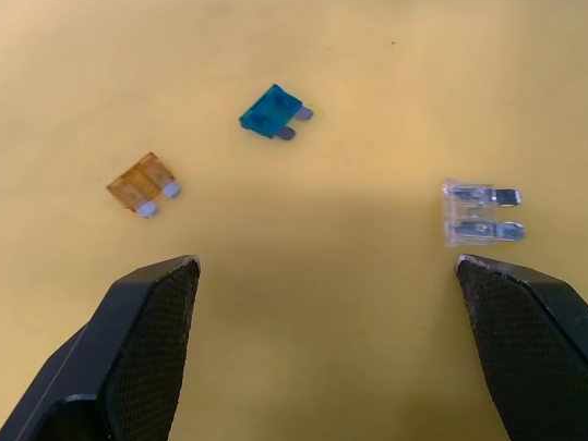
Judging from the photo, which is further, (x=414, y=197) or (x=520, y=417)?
(x=414, y=197)

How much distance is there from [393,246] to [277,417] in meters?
0.050

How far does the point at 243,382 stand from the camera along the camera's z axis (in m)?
0.095

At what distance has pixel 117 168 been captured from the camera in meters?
0.148

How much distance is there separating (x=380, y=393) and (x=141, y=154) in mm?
111

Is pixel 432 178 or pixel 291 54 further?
pixel 291 54

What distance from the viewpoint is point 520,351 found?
7.5 centimetres

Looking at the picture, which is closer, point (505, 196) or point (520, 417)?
point (520, 417)

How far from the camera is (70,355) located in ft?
0.203

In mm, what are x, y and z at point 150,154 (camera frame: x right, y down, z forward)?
(-48, -22, 141)

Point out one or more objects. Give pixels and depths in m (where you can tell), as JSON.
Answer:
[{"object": "clear grey-white fuse", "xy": [479, 213]}, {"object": "brown fuse", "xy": [142, 183], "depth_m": 0.136}, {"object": "teal fuse", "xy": [273, 110], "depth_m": 0.142}]

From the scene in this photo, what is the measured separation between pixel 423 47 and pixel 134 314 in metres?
0.129

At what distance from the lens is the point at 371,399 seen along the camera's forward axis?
9.0cm

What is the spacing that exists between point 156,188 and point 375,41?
0.093 m

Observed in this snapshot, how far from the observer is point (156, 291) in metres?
0.075

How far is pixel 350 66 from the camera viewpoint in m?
0.150

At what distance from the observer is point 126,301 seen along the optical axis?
71 mm

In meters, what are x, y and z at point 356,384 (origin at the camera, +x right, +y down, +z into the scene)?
(0.014, 0.036, 0.093)
